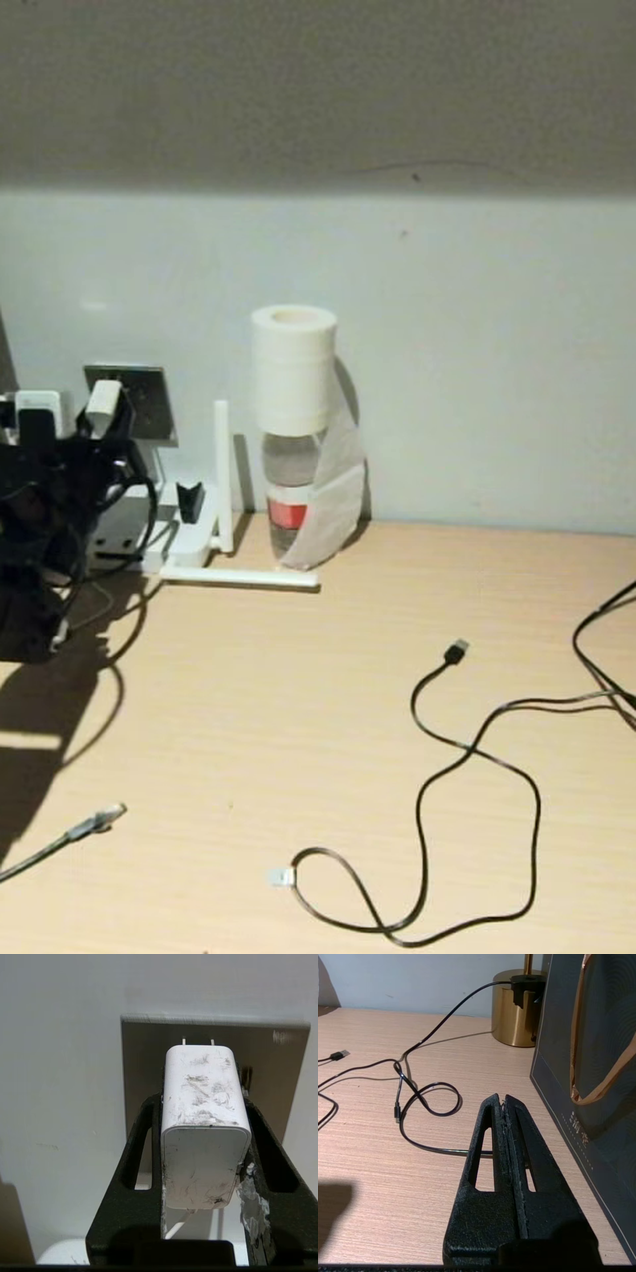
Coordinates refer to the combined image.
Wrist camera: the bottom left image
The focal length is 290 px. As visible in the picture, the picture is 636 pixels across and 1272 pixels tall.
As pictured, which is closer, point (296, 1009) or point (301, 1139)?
point (296, 1009)

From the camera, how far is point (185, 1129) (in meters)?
0.091

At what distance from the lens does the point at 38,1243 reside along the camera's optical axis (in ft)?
0.757

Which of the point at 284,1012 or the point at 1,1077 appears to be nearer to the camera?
the point at 284,1012

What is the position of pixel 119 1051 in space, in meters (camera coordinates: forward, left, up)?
(0.156, 0.021, 0.033)

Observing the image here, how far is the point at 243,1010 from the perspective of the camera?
0.456ft

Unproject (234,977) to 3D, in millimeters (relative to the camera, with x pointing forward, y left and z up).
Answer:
(134, -36, 64)

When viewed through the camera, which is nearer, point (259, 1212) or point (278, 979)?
point (259, 1212)

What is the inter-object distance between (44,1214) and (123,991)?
167 mm

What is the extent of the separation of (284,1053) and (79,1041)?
10.6 centimetres

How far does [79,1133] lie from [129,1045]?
0.069m

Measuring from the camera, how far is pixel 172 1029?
0.137 meters

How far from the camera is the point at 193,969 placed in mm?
134

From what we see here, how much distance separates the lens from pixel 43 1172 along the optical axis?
199 millimetres

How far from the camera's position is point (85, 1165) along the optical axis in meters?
0.192

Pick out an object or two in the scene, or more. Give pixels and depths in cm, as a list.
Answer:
- wall socket (267, 1066): 14.1 cm
- adapter (204, 1130): 9.1 cm

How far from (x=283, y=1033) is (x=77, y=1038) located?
10.5 centimetres

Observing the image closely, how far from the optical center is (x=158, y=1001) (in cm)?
14.2
